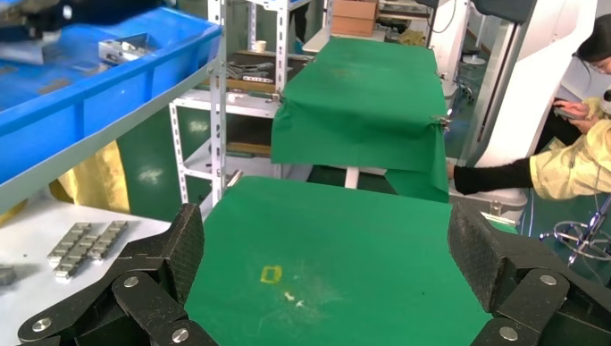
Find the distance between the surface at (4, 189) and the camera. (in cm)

Roughly 27.1 centimetres.

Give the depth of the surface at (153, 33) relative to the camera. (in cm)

Roughly 56.6 centimetres.

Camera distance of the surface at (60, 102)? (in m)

Roughly 0.291 metres.

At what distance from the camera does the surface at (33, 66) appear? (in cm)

Roughly 44.4 centimetres.

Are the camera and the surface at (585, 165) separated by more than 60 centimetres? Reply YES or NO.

YES.

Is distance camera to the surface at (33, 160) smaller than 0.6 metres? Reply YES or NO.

YES.

